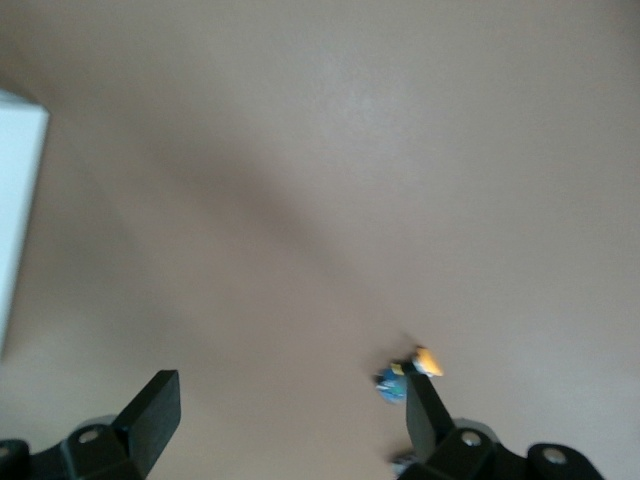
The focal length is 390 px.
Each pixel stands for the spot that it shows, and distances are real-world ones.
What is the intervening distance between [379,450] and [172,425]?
50.0 centimetres

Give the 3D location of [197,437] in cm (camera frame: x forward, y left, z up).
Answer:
(54.3, 17.7, -27.7)

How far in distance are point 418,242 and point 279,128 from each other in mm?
213

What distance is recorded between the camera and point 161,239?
458mm

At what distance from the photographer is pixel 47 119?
414mm

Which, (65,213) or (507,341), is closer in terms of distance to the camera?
(65,213)

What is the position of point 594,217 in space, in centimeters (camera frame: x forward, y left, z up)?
(47.5, -33.7, 3.0)

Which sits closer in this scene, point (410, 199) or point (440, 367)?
point (410, 199)

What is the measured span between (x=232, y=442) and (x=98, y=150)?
424 millimetres

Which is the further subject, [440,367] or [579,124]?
[440,367]

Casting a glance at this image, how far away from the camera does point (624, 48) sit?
42.0cm

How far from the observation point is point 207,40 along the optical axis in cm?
39.9

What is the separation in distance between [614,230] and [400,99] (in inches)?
12.58

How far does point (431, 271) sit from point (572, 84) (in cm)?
26.3

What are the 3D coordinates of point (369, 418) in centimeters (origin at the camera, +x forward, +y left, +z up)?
(54.7, -6.7, -25.1)

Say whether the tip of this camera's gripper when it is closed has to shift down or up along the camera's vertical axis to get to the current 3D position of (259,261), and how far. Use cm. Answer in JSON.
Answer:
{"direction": "up", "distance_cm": 3.5}

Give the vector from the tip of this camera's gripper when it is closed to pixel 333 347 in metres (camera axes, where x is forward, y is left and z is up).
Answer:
(0.347, -0.025, -0.080)

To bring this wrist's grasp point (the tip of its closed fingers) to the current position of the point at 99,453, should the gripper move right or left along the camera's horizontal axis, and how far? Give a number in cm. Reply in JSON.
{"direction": "left", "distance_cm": 4.9}

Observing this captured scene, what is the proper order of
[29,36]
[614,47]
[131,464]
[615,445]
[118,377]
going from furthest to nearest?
[615,445] → [118,377] → [614,47] → [29,36] → [131,464]

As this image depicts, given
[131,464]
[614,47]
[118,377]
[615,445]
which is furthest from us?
[615,445]

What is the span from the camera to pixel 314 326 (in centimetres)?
50.0

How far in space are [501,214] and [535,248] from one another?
6.7 centimetres

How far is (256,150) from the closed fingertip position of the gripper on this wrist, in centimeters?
32.1

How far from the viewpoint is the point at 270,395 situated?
528 millimetres

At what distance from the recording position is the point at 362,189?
1.482 ft

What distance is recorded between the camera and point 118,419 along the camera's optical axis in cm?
11.7

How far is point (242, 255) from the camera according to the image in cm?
46.8
